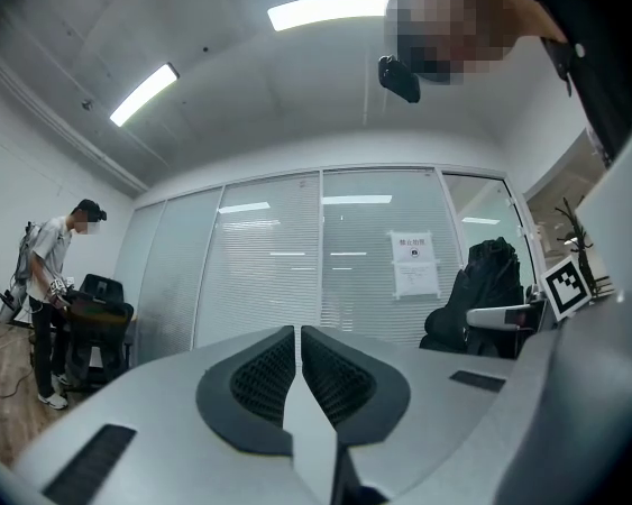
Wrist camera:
The z-distance from the camera to point <405, 170> is 1.24 m.
Between point <401, 124> and point <266, 295>, the one lying at greater depth is point <401, 124>.
From point <198, 136> to point <144, 231> it is 1.57 m.
